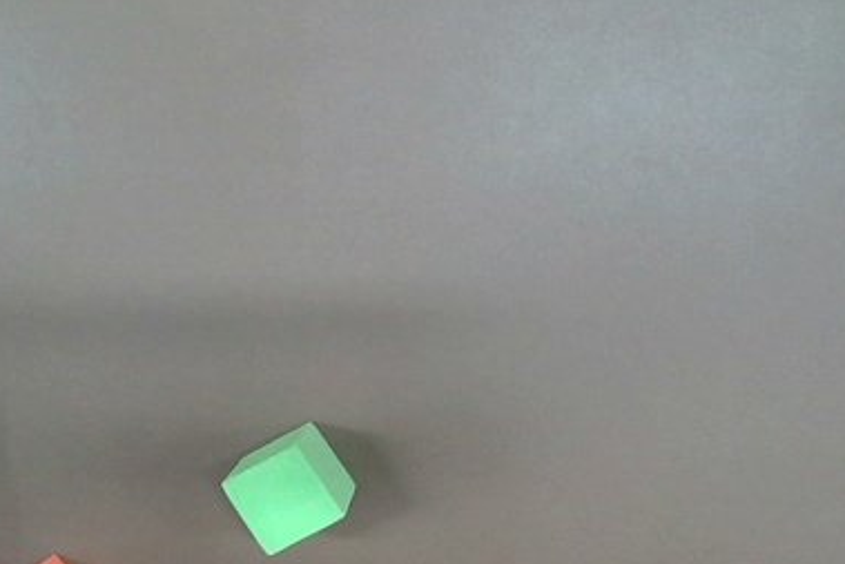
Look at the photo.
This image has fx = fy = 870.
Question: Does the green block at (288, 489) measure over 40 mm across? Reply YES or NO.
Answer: YES.

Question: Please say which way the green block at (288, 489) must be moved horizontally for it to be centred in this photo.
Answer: Right.

